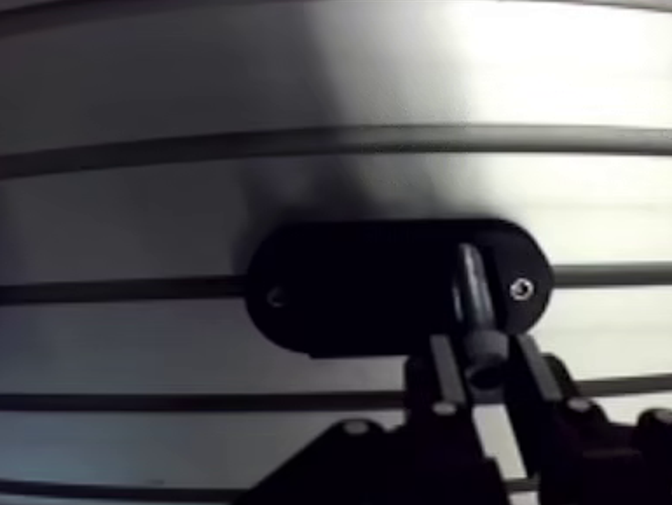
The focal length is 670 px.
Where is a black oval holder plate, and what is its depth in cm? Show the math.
Location: (341, 290)
Opposite edges: (243, 292), (553, 282)
Apparent size = √((553 - 243)² + (292 - 282)²) = 310 px
Actual size ≈ 10.4 cm
Distance = focal length · actual size / apparent size = 670 · 10.4 / 310 = 22.5 cm
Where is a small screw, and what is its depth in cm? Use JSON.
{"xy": [524, 289], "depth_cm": 22.4}
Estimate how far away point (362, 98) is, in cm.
20.2
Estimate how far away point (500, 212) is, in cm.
22.0
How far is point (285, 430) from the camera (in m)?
0.260
